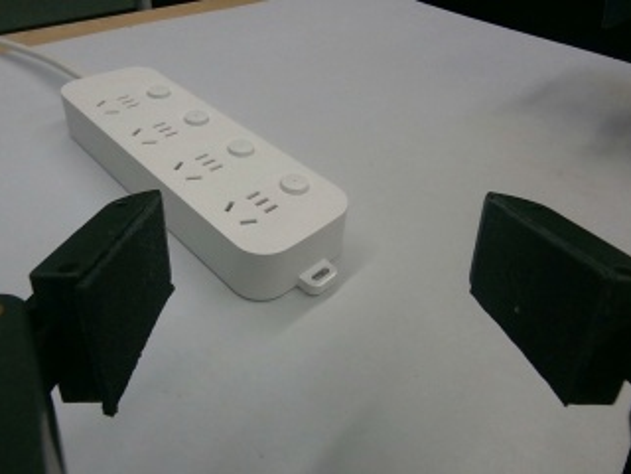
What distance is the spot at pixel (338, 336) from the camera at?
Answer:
around 193 millimeters
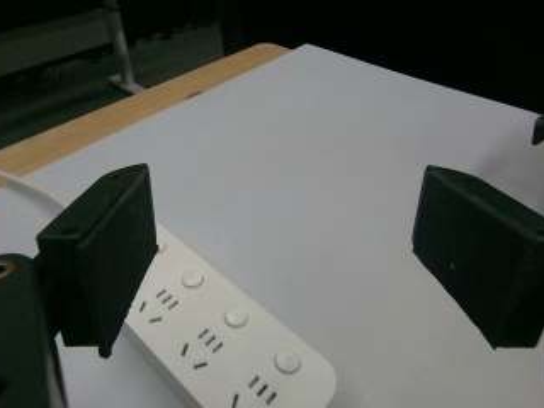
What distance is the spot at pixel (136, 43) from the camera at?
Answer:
around 2327 millimeters
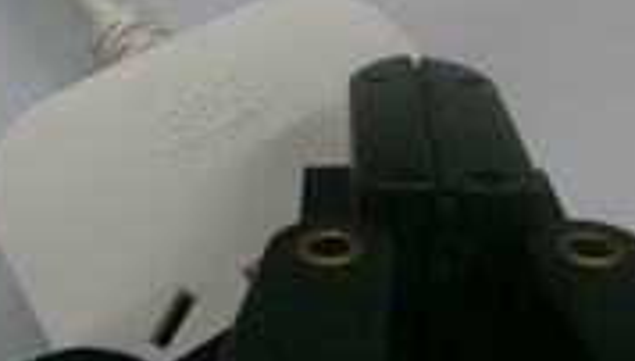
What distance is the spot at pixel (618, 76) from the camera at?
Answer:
around 162 millimeters
